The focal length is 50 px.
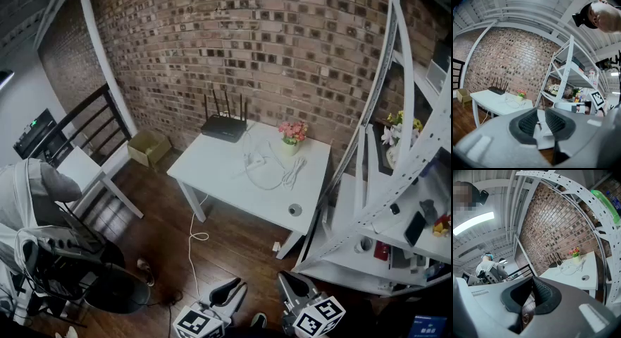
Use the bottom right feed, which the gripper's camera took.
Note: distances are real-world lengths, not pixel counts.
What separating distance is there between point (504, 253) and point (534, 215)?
4.099 m

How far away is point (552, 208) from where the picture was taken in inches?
25.75

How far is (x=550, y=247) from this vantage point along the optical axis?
1091 millimetres

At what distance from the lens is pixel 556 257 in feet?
3.505

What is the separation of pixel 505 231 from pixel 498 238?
0.874 metres

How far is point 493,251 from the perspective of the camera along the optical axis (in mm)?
2607

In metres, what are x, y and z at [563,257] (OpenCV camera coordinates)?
(0.527, 0.070, 0.920)

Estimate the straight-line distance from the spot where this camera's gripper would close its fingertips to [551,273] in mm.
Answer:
689

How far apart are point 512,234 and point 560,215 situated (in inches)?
81.94

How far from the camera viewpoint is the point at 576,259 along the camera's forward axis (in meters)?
0.562

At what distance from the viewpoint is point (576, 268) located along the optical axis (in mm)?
464

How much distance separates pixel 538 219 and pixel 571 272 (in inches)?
45.31

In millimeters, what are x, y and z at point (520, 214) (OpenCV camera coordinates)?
(-606, -1494, 1497)

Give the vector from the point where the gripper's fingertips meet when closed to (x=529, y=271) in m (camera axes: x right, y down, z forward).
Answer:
(-0.327, 0.836, 2.245)

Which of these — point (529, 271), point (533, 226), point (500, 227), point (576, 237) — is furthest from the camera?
point (529, 271)

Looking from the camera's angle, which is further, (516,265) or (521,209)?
(516,265)

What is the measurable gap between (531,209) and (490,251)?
3.428m

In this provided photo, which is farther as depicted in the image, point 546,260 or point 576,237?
point 546,260

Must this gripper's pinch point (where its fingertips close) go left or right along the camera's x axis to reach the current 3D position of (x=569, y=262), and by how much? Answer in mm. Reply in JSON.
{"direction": "right", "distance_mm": 526}

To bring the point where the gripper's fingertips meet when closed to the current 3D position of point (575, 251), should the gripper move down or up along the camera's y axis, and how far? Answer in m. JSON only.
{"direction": "up", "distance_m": 0.081}

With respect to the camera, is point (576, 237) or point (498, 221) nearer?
point (576, 237)

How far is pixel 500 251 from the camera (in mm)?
3006

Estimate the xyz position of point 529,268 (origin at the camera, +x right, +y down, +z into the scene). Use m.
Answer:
(-0.377, 0.665, 2.284)

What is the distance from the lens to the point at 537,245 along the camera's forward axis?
1.401 m

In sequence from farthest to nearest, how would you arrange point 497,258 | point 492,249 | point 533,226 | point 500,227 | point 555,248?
point 497,258 → point 492,249 → point 500,227 → point 533,226 → point 555,248

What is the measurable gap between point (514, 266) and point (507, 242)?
2621 mm

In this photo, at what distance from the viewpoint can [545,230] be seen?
98.8cm
